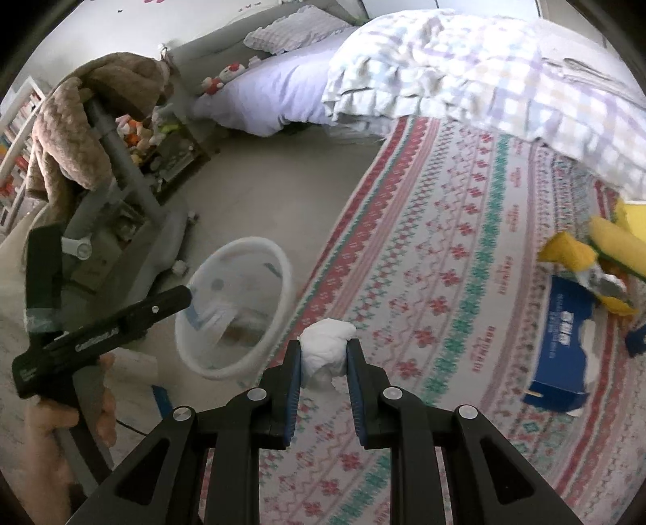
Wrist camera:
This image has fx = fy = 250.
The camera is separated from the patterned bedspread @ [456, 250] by 20.2 cm.
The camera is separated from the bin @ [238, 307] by 40.6 cm.
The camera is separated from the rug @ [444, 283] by 19.4 cm.
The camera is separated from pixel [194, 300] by 32.7 cm.
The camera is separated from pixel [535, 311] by 15.2 cm.
